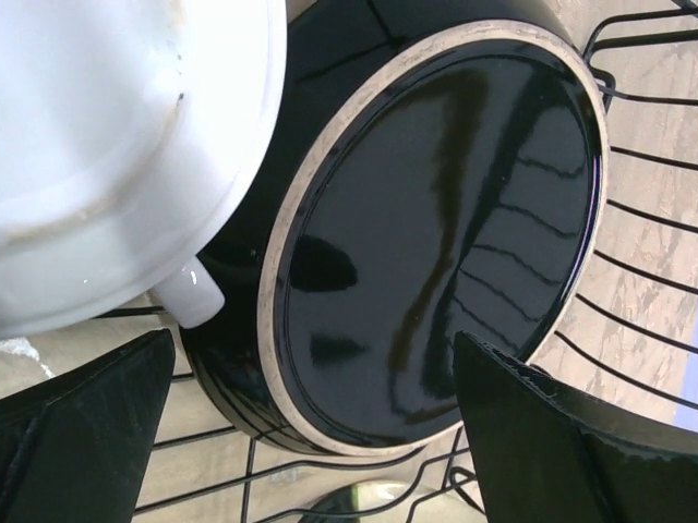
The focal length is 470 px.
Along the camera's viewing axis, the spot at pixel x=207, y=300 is 112 millimeters out.
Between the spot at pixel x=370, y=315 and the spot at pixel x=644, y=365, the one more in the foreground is the spot at pixel x=370, y=315.
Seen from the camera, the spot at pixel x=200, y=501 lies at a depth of 209 millimeters.
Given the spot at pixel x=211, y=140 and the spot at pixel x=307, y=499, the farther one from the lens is the spot at pixel x=307, y=499.
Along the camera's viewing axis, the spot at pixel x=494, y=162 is 170 millimeters out.
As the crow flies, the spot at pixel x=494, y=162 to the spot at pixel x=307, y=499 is 196 millimeters.
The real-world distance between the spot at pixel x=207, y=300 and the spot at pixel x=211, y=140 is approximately 44 millimeters.
